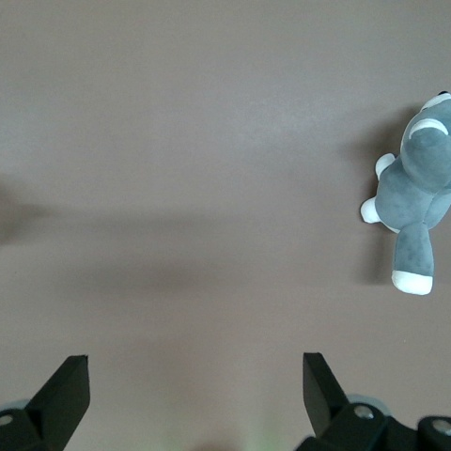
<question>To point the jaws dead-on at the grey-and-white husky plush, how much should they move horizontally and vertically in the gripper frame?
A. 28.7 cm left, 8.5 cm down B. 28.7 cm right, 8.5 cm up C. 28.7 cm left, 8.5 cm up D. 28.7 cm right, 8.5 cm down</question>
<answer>B. 28.7 cm right, 8.5 cm up</answer>
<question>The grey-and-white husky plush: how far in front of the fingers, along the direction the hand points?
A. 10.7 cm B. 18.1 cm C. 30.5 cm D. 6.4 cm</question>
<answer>C. 30.5 cm</answer>
